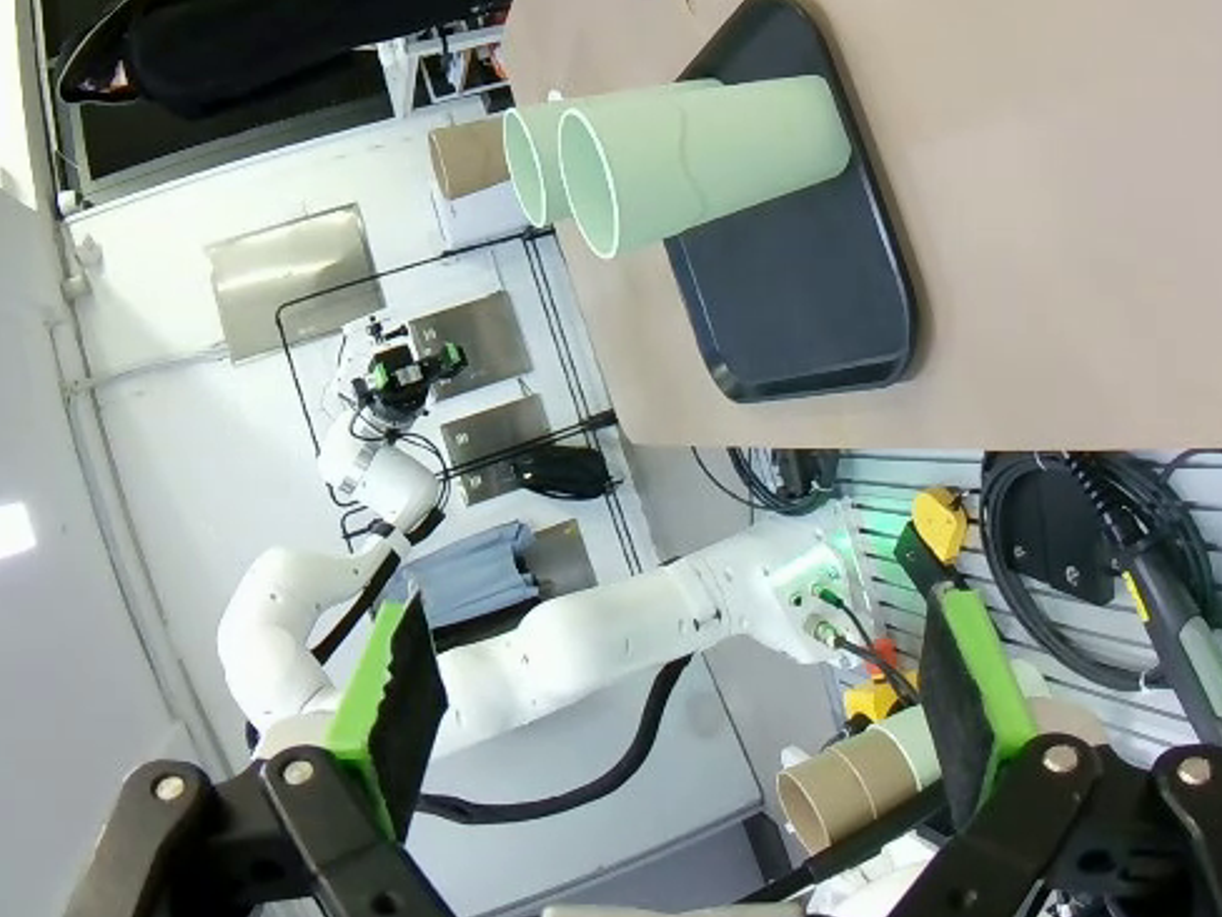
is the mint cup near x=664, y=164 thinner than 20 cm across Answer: Yes
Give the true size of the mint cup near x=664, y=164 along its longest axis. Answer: 16.8 cm
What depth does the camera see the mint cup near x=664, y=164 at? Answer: 47.4 cm
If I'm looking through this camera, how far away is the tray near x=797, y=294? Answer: 65.0 cm
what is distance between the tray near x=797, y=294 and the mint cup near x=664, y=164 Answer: 20.9 cm
